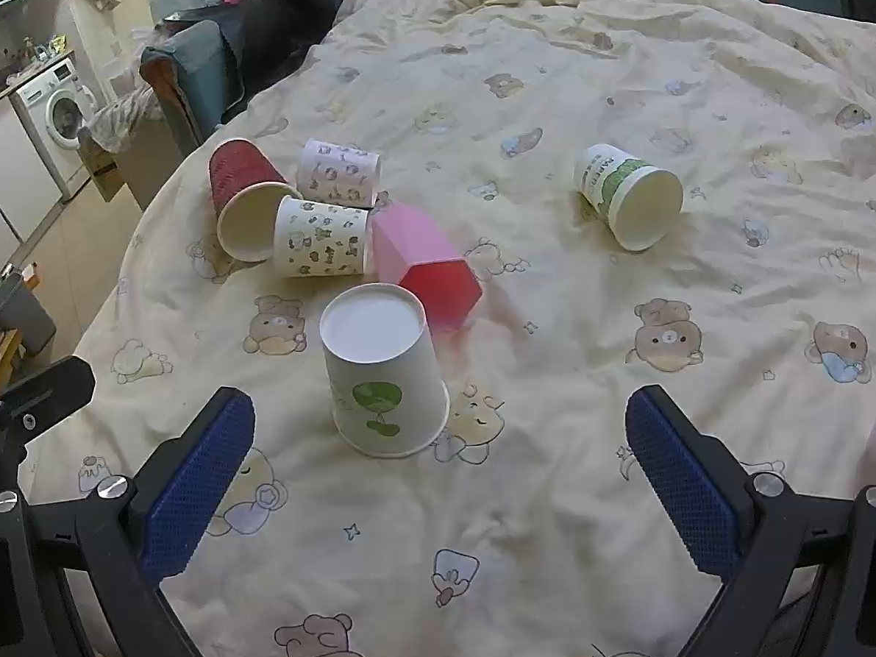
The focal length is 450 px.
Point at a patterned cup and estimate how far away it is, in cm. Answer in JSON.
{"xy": [316, 239], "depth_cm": 34.2}
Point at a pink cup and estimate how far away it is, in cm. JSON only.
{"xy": [414, 252], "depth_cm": 29.5}
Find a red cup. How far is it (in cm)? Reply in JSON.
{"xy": [246, 182], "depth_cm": 37.3}
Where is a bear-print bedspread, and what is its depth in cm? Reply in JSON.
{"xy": [818, 288], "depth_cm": 25.9}
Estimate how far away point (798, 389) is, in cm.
20.8
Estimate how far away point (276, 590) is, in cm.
18.0
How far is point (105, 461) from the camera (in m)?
0.212
